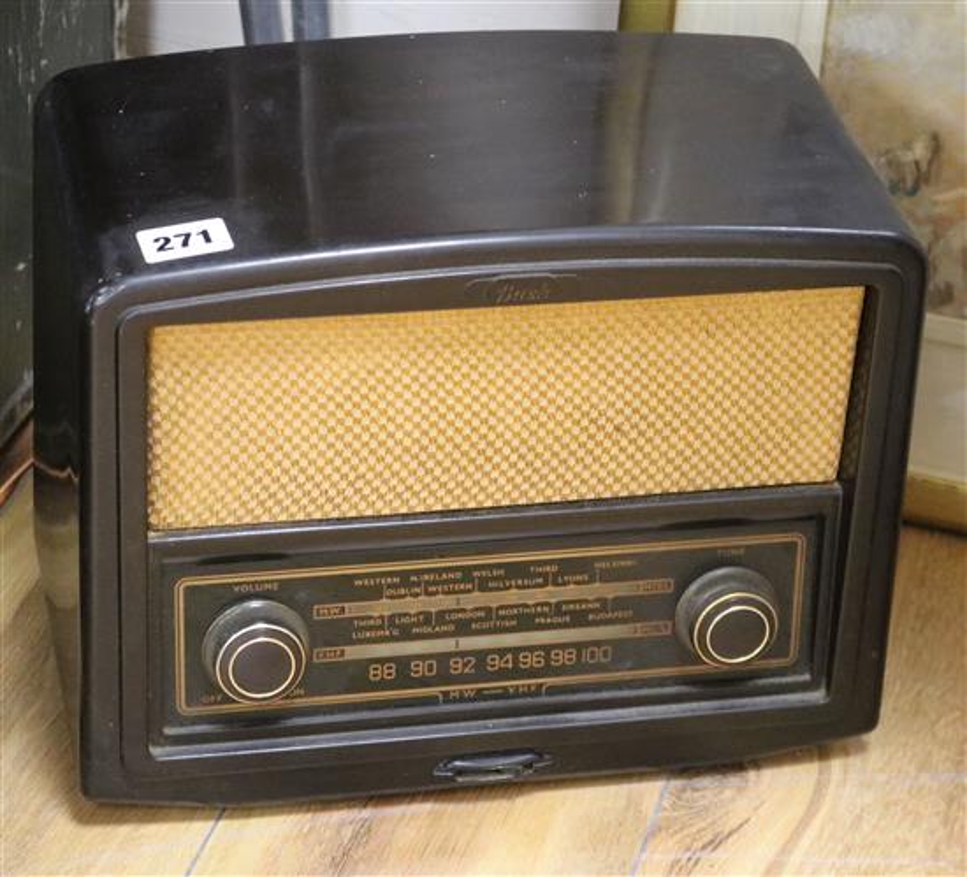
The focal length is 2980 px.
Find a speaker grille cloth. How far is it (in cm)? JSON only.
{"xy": [496, 405], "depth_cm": 117.4}
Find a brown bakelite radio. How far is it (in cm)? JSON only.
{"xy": [459, 413], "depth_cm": 117.4}
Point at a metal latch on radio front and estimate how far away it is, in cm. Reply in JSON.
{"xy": [493, 767], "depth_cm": 125.2}
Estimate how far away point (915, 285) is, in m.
1.17
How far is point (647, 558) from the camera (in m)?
1.23
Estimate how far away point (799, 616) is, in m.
1.25
